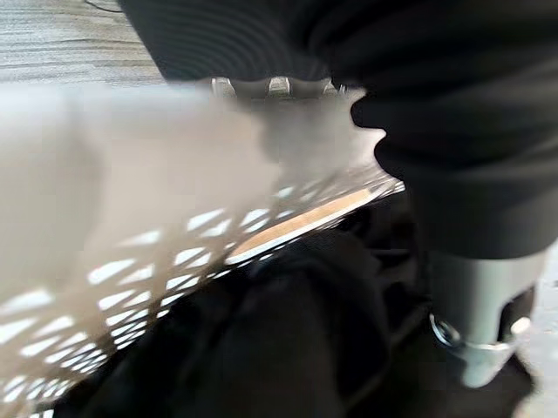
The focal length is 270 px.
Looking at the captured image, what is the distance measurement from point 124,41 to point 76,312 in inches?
35.85

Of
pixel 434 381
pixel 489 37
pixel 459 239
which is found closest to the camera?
pixel 489 37

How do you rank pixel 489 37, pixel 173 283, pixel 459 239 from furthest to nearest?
pixel 173 283, pixel 459 239, pixel 489 37

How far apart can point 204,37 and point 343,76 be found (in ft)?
0.11

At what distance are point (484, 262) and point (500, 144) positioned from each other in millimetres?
27

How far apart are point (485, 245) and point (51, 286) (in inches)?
7.35

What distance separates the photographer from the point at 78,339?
14.9 centimetres

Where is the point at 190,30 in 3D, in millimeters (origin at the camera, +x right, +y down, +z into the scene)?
(-22, -44, 62)

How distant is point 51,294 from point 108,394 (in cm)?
5.9

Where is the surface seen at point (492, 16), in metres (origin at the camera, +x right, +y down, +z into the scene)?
(0.032, -0.032, 0.041)

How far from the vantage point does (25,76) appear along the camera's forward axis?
590 mm

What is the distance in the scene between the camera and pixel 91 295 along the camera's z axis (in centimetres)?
14.8

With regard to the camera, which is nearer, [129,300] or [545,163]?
[545,163]

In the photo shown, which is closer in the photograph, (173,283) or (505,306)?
(505,306)

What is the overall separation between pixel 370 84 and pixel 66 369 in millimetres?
206

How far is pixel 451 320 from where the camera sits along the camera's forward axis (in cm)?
8.0

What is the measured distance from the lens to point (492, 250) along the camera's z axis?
2.39 inches

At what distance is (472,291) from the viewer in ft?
0.23

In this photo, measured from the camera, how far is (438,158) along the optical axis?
0.187ft

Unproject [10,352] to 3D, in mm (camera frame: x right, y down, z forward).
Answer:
(-134, 63, 130)

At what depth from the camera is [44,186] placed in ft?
0.47

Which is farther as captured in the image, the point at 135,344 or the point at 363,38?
the point at 135,344

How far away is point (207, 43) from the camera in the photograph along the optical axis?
6.4 centimetres
